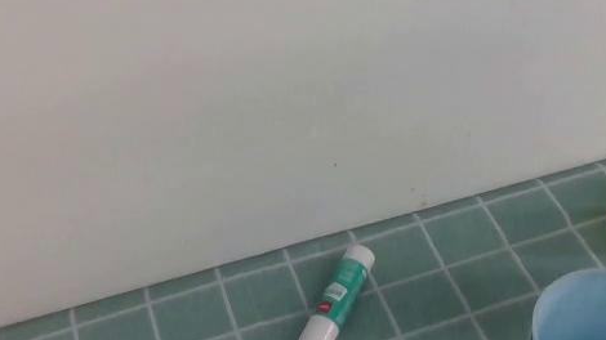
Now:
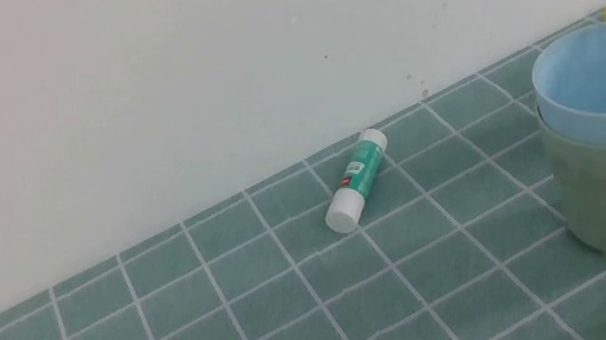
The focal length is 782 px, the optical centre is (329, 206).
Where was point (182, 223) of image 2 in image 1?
[147, 291]
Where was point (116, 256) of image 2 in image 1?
[70, 313]
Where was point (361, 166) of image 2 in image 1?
[344, 292]
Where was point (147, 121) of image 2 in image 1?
[136, 204]
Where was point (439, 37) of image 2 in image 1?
[451, 165]
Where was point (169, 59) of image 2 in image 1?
[174, 154]
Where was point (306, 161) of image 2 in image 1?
[287, 253]
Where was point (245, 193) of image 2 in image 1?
[219, 275]
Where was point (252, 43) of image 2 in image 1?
[263, 149]
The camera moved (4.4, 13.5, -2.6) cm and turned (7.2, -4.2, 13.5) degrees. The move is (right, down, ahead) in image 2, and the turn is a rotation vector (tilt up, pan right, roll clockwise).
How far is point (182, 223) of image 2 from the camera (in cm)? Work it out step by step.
In image 1: (147, 291)
Lens distortion: small
Without the rotation = (147, 291) rotated by (-7.2, 4.2, -13.5) degrees = (239, 424)
Disparity in y = 424 - 223 = 201 px
Pixels from centre = 424 - 206 = 218 px
Depth = (focal length × move down - pixels from centre × move ahead) / disparity = (782 × 13.5 - 218 × (-2.6)) / 201 = (10557 - (-566.8)) / 201 = 11123.8 / 201 = 55.3 cm
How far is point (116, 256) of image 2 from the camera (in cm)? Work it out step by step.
In image 1: (70, 313)
Lens distortion: small
Without the rotation = (70, 313) rotated by (-7.2, 4.2, -13.5) degrees = (169, 463)
Disparity in y = 463 - 256 = 207 px
Pixels from centre = 463 - 206 = 257 px
Depth = (focal length × move down - pixels from centre × move ahead) / disparity = (782 × 13.5 - 257 × (-2.6)) / 207 = (10557 - (-668.2)) / 207 = 11225.2 / 207 = 54.2 cm
